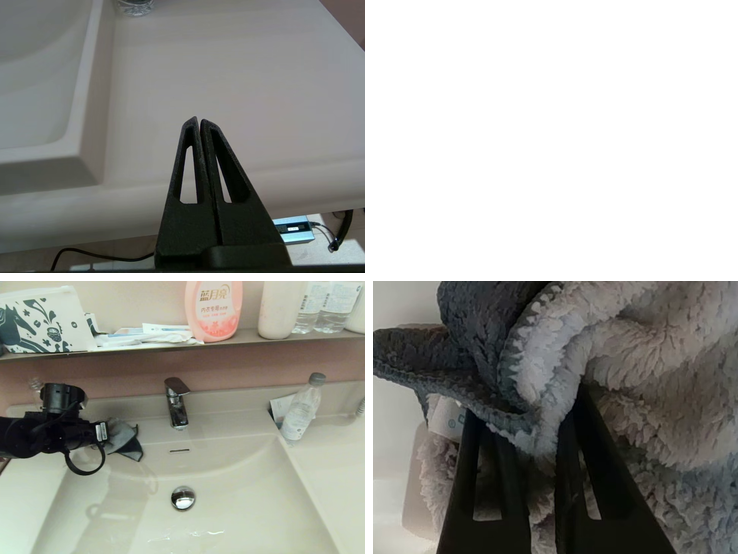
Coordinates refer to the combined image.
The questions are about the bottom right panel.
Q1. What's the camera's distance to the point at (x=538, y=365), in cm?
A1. about 10.0 cm

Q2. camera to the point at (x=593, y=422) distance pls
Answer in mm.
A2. about 107 mm

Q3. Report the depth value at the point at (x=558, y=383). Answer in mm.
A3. about 105 mm

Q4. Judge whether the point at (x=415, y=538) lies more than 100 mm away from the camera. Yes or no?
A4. yes

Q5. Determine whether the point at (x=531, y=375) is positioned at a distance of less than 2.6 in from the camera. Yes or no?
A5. no

